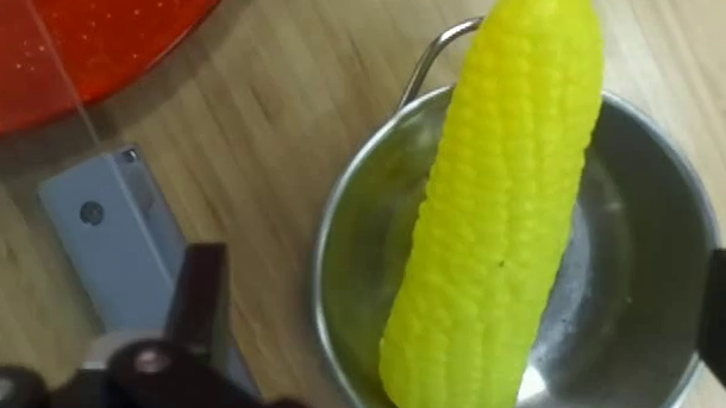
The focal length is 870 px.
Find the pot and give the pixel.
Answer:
(631, 238)

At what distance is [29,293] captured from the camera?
29.1cm

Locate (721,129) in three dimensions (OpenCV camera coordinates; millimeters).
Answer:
(125, -26, 312)

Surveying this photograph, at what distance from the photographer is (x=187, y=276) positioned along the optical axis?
140mm

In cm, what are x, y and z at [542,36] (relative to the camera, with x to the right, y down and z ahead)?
(4.2, -4.0, 20.7)

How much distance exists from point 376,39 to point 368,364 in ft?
0.354

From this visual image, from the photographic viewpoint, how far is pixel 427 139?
28.4cm

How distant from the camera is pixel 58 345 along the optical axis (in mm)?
294

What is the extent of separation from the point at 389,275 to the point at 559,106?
4.04 inches

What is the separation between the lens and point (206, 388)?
10.9 cm

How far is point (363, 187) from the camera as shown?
0.277 meters

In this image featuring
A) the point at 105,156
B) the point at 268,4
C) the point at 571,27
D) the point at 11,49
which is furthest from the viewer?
the point at 268,4

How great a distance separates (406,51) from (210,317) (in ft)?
0.609

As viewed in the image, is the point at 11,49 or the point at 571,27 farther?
the point at 11,49

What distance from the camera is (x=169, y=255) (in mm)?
241

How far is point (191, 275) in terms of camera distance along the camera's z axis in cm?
14.1

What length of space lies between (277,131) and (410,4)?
0.062 meters

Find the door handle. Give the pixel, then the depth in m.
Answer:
(113, 238), 0.232 m

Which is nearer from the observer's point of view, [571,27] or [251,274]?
[571,27]
